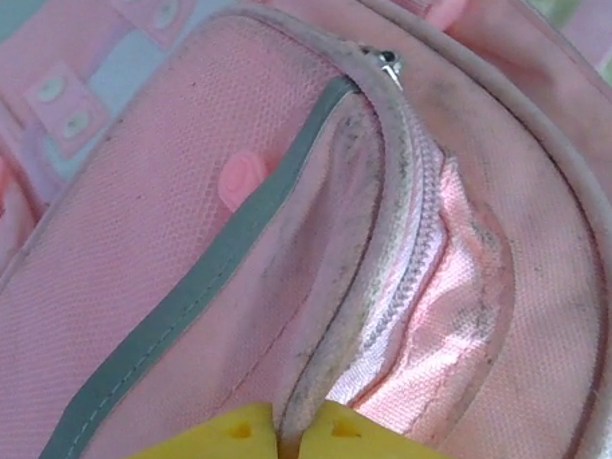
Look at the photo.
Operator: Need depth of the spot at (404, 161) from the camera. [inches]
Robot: Around 3.8 in.
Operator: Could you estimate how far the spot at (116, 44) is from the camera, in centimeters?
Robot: It's 22.8 cm away.
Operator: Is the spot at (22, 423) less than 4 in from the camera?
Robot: Nope.
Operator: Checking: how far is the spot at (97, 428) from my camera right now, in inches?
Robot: Roughly 5.6 in from the viewpoint.
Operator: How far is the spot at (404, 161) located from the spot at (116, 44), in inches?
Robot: Estimated: 7.1 in.
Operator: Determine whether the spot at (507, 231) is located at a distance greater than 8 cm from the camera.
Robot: Yep.
